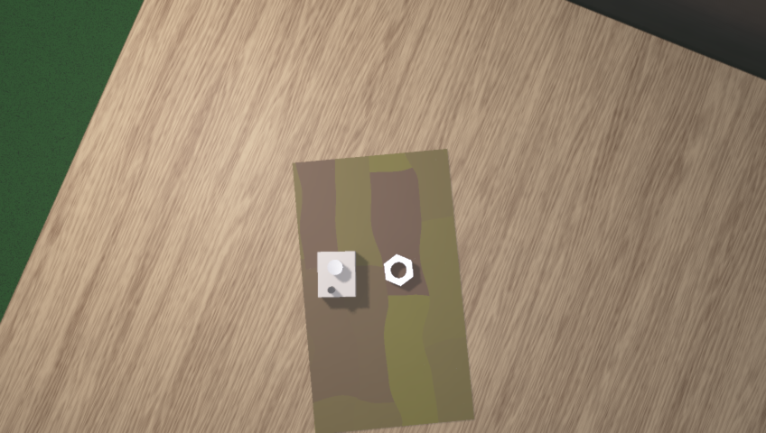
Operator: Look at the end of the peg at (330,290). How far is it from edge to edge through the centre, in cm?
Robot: 1.0 cm.
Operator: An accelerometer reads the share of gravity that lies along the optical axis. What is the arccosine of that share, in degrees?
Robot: 4 deg.
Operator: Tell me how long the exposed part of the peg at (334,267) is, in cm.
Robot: 2.3 cm.
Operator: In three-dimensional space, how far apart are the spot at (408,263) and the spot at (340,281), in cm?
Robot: 10.2 cm.
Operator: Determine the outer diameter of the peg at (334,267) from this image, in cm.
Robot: 2.1 cm.
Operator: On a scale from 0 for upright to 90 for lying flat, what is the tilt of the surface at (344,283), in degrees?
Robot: 90 deg.
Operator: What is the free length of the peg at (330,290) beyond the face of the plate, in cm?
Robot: 2.1 cm.
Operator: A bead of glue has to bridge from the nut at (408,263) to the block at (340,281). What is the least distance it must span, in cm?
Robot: 4.1 cm.
